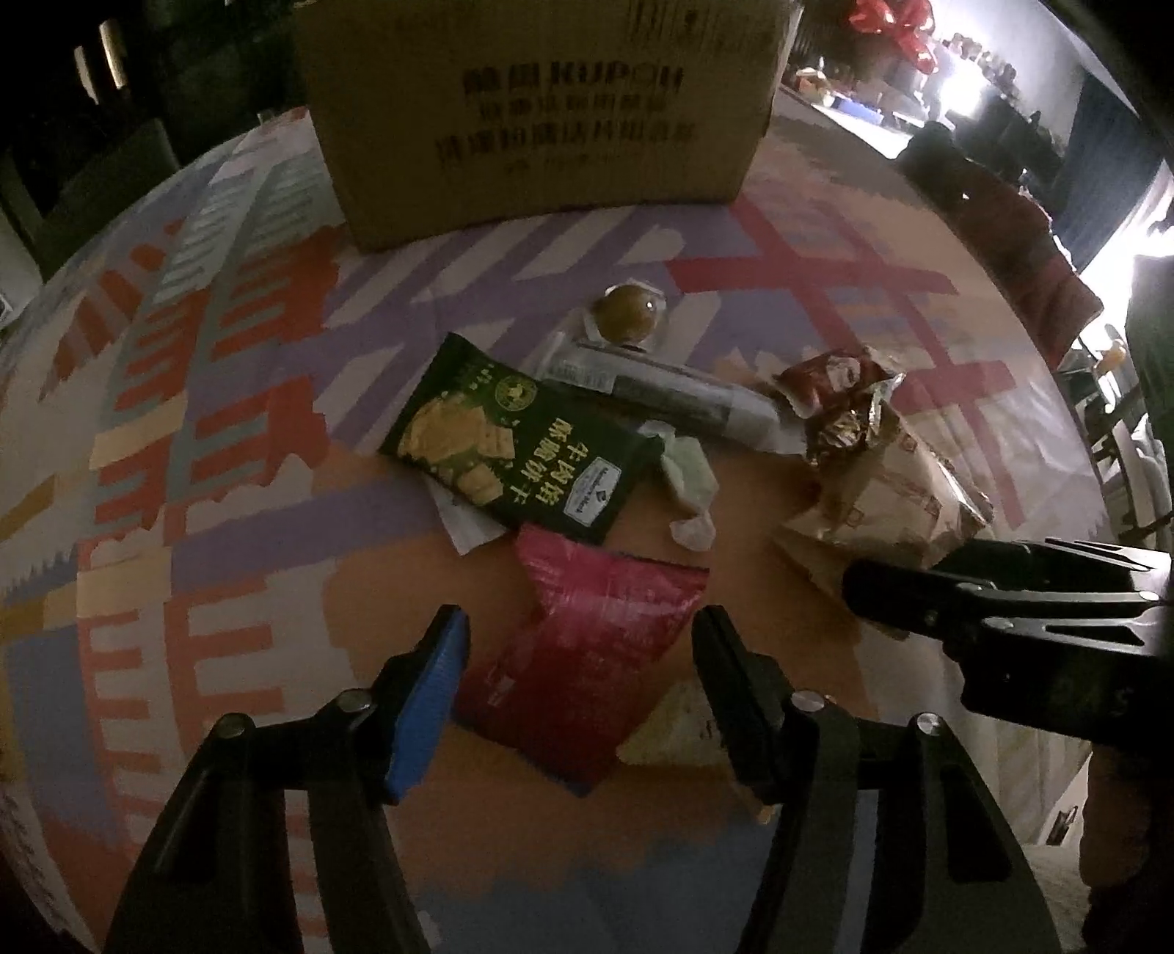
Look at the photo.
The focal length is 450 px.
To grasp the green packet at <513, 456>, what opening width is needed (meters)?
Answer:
0.047
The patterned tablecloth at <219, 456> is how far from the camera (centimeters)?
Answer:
15.5
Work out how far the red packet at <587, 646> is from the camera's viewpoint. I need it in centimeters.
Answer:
11.2
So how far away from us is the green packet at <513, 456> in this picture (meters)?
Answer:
0.139
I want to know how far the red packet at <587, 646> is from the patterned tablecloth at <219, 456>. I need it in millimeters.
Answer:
180
